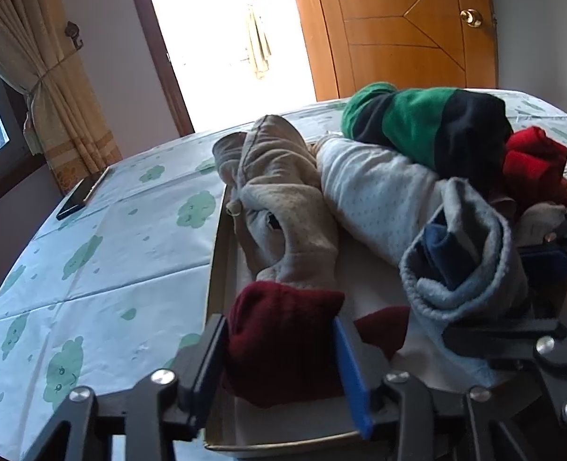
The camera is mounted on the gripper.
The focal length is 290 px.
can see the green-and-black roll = Yes.
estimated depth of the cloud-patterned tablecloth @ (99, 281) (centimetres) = 19.0
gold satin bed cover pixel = Not in frame.
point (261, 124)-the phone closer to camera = point (261, 124)
